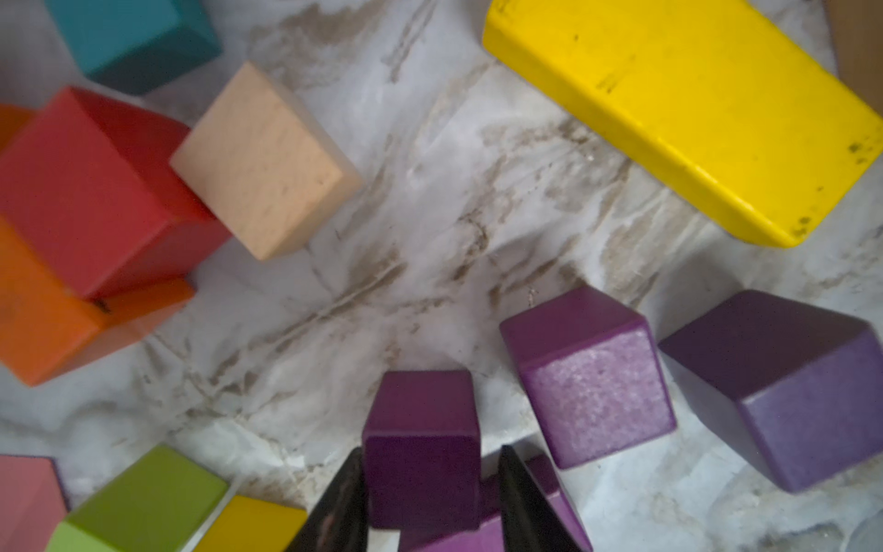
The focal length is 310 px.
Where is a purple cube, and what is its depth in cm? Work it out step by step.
Location: (581, 346)
Opposite edges: (529, 399), (655, 347)
Span in the image = √((655 - 529)² + (399 - 347)²) = 136 px
True span ≈ 3.1 cm
Distance from the camera = focal length · true span / span in the image = 310 · 3.1 / 136 = 7.1 cm
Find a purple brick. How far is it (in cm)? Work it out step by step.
Location: (421, 435)
Opposite edges: (364, 452), (480, 451)
Span in the image = √((480 - 364)² + (452 - 451)²) = 116 px
True span ≈ 2.8 cm
Distance from the camera = focal length · true span / span in the image = 310 · 2.8 / 116 = 7.5 cm
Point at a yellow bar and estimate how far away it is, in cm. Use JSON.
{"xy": [685, 79], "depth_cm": 6.7}
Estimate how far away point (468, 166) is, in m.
0.086
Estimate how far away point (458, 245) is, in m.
0.091
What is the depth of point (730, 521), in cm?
11.0
